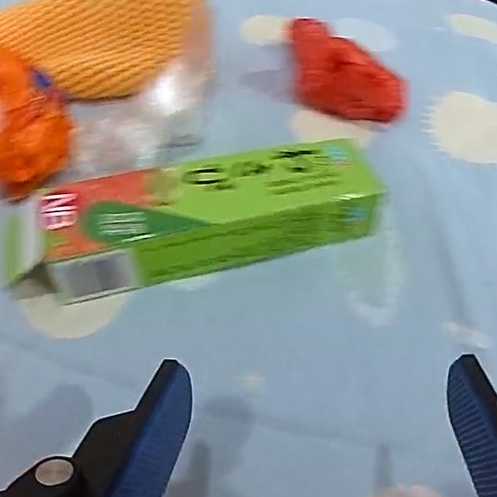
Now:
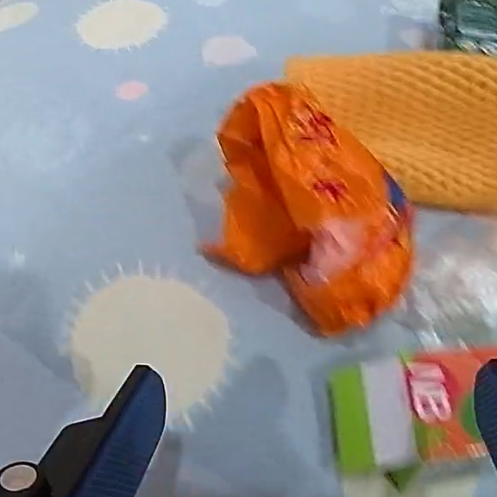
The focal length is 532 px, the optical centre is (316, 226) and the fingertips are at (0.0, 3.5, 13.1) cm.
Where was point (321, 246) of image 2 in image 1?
out of view
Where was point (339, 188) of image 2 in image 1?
out of view
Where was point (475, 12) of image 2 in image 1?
out of view
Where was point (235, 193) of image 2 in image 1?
out of view
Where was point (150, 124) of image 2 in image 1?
out of view
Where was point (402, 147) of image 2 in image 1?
[74, 56]
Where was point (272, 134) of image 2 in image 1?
out of view
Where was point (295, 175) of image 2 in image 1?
out of view
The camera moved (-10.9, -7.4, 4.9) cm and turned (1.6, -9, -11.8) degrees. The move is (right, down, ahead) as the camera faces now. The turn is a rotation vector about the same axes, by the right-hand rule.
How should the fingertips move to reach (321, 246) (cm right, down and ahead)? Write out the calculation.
Same point in image 1: out of view, so can't triangulate
Depth by eye ≈ 18.0 cm
Right of the camera = (x - centre x) * depth / focal length = (321 - 316) * 18.0 / 532 = 0.2 cm
Down from the camera = (y - centre y) * depth / focal length = (246 - 226) * 18.0 / 532 = 0.7 cm
From the fingertips = (right, down, depth) - fingertips = (0.2, 0.7, 18.0) - (0.0, 3.5, 13.1) = (0.2, -2.8, 4.9) cm
Between the fingers? no
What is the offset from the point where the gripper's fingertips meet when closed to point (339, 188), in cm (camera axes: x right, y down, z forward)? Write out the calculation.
Same point in image 1: out of view, so can't triangulate
Depth by eye ≈ 18.3 cm
Right of the camera = (x - centre x) * depth / focal length = (339 - 316) * 18.3 / 532 = 0.8 cm
Down from the camera = (y - centre y) * depth / focal length = (188 - 226) * 18.3 / 532 = -1.3 cm
From the fingertips = (right, down, depth) - fingertips = (0.8, -1.3, 18.3) - (0.0, 3.5, 13.1) = (0.8, -4.8, 5.2) cm
Between the fingers? no
